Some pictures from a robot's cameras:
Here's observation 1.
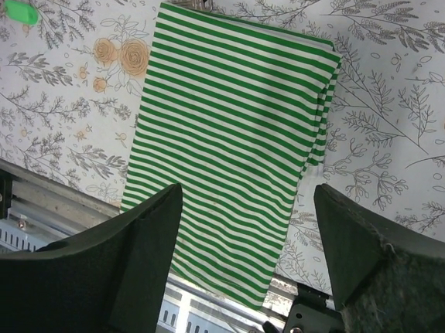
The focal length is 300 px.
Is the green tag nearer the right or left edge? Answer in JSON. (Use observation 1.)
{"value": "left"}
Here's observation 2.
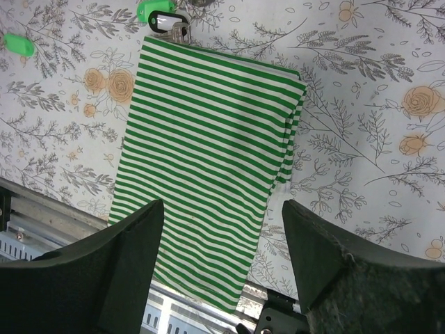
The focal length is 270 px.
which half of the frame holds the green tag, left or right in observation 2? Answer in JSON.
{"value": "left"}
